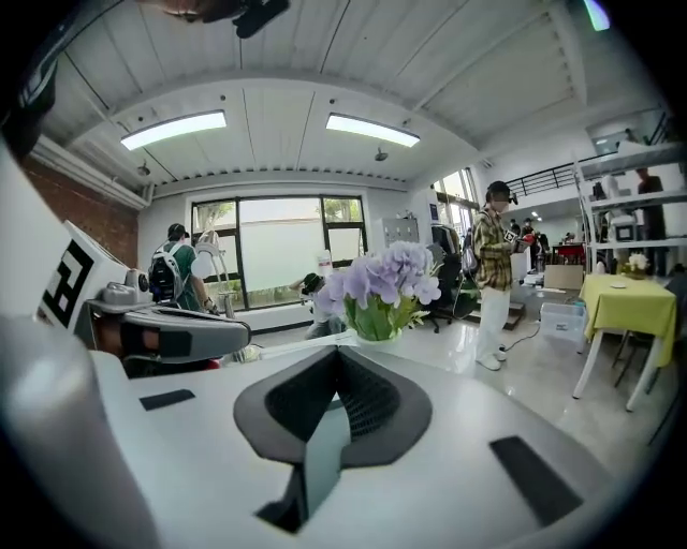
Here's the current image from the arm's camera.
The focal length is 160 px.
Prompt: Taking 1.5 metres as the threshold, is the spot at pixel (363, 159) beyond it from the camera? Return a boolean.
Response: True

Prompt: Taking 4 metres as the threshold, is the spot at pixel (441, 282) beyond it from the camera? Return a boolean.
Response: False

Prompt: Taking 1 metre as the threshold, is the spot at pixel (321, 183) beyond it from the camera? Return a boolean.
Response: True

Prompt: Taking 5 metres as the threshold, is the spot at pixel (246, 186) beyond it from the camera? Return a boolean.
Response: False

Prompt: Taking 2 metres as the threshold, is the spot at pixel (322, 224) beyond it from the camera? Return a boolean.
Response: True

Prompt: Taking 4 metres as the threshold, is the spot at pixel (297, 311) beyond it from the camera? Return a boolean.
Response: False

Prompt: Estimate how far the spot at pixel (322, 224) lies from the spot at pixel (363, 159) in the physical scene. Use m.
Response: 1.46 metres

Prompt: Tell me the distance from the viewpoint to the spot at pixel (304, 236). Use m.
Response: 3.08 metres

